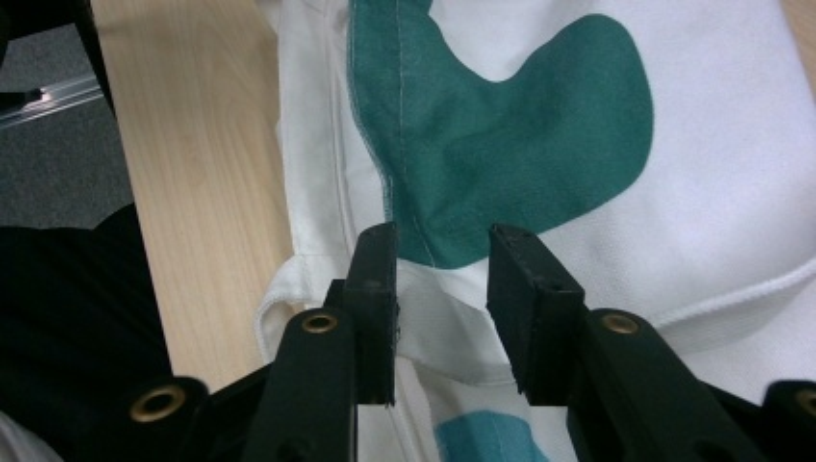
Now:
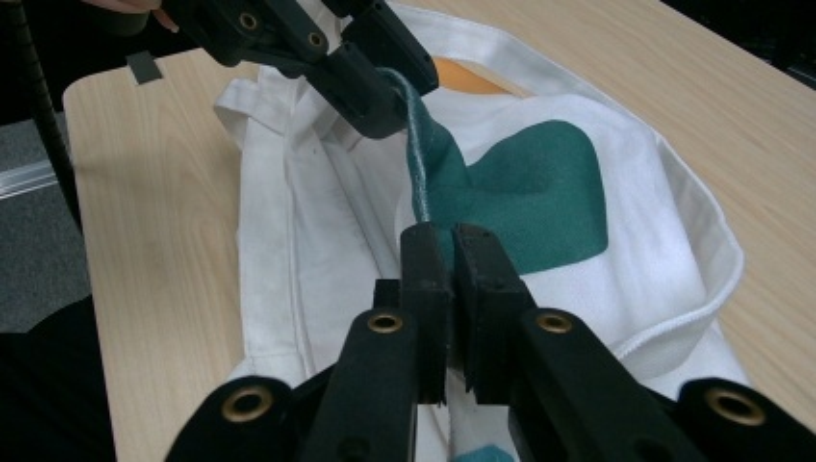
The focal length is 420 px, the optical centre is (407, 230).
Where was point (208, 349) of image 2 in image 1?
[251, 246]
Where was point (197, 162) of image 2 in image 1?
[231, 49]
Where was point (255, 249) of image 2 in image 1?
[296, 139]
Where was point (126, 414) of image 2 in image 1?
[172, 307]
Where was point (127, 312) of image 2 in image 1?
[168, 207]
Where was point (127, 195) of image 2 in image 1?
[160, 85]
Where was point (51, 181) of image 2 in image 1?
[96, 95]
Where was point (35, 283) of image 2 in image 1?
[93, 195]
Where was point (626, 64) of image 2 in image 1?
out of view
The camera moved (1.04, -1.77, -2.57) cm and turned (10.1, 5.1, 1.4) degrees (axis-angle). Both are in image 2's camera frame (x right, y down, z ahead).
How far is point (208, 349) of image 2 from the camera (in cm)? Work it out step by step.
Same point in image 1: (251, 246)
Lens distortion: small
With the camera's turn undone = (251, 246) rotated by (-10.1, -5.1, -1.4) degrees = (204, 328)
Parallax in y = 328 − 349 = -21 px
Pixels from centre = 328 − 230 = 98 px
Depth = (focal length × move down − pixels from centre × move ahead) / parallax = (420 × (-1.77) − 98 × (-2.57)) / (-21) = (-743.4 − (-251.86)) / (-21) = -491.54 / (-21) = 23.4 cm
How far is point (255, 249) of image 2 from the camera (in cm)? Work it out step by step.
Same point in image 1: (296, 139)
Lens distortion: small
With the camera's turn undone = (296, 139) rotated by (-10.1, -5.1, -1.4) degrees = (256, 216)
Parallax in y = 216 − 249 = -33 px
Pixels from centre = 216 − 230 = -14 px
Depth = (focal length × move down − pixels from centre × move ahead) / parallax = (420 × (-1.77) − (-14) × (-2.57)) / (-33) = (-743.4 − 35.98) / (-33) = -779.38 / (-33) = 23.6 cm
